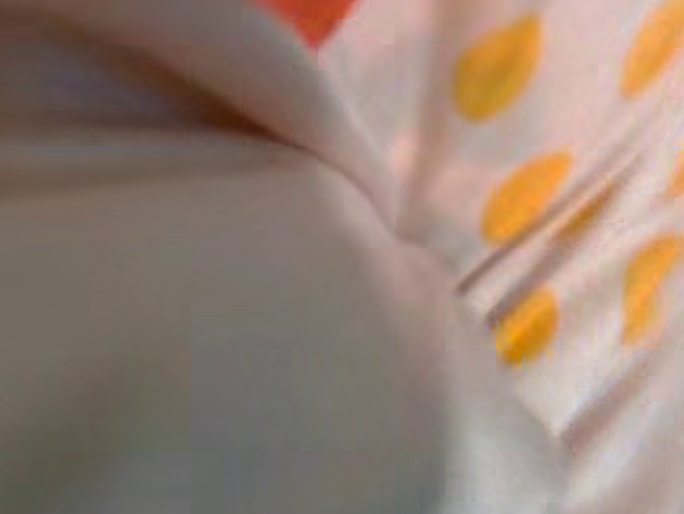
(1) Say the depth of the point at x=155, y=298. [centimeters] Answer in JSON.
Solution: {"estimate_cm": 7.4}
(2) Is the point at x=19, y=330 nearer than 10 cm to the camera or not? Answer in JSON.
Solution: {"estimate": true}
(3) Tell me if the point at x=59, y=304 is nearer to the camera than 3 cm. Answer in JSON.
Solution: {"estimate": false}
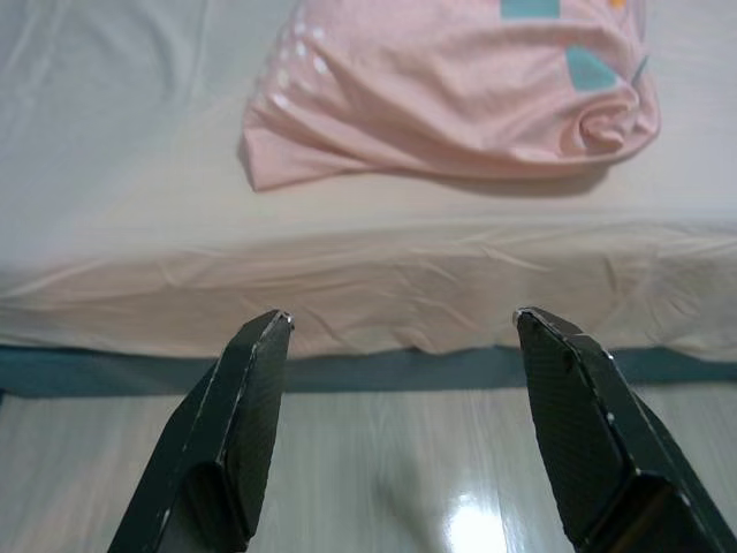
(4) Say the depth of the point at x=488, y=475. [centimeters] Answer in JSON.
Solution: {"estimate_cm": 70.7}
(5) Is the point at x=582, y=333 nearer than 20 cm to the camera or not? Answer in JSON.
Solution: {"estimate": true}
(6) Tell me if the point at x=692, y=495 is nearer to the camera than 20 cm. Answer in JSON.
Solution: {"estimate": true}
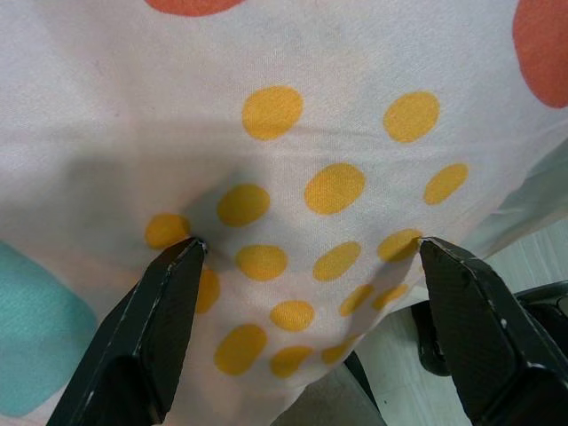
(7) Say the depth of the point at x=468, y=294. [centimeters] Answer in JSON.
Solution: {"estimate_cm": 8.3}
(8) Is the point at x=2, y=102 nearer than 17 cm to the camera or not? Answer in JSON.
Solution: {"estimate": true}
(9) Tell me if the point at x=285, y=196 is nearer to the camera than 6 cm. Answer in JSON.
Solution: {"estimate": false}
